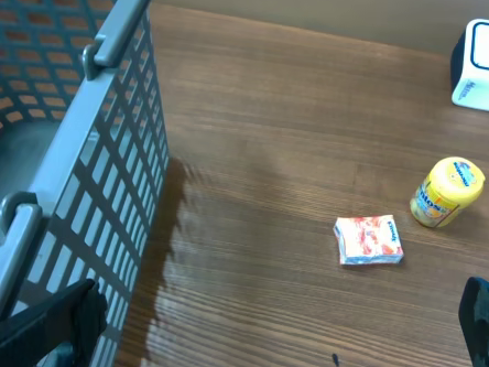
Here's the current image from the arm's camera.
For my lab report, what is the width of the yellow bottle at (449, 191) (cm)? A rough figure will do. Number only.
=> 5
